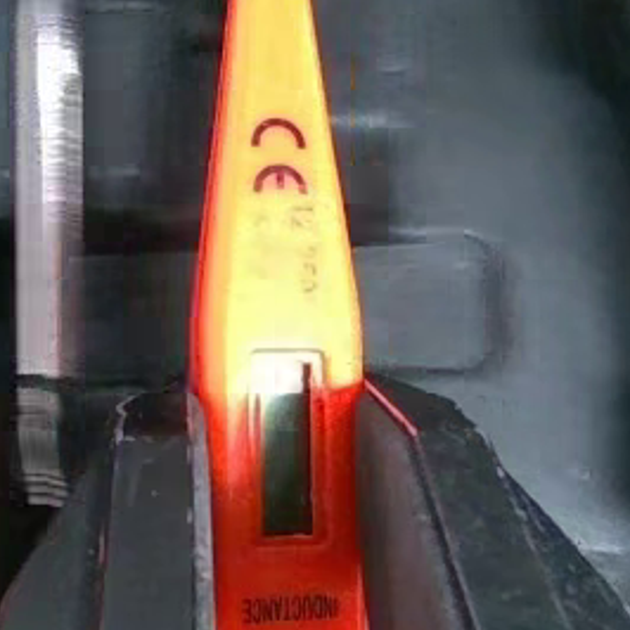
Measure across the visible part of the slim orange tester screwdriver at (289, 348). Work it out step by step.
Physical size ≈ 1.7 cm
Edges: (190, 350), (360, 347)
Apparent size = √((360 − 190)² + (350 − 347)²) = 170 px
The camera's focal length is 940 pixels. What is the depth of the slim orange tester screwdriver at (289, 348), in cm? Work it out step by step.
Distance = focal length × physical size / apparent size = 940 × 1.7 / 170 = 9.4 cm
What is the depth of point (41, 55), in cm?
11.2
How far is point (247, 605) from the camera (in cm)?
8.8
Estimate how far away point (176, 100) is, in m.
0.115
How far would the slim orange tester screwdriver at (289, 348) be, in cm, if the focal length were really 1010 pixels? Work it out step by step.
Distance = focal length × physical size / apparent size = 1010 × 1.7 / 170 = 10.1 cm
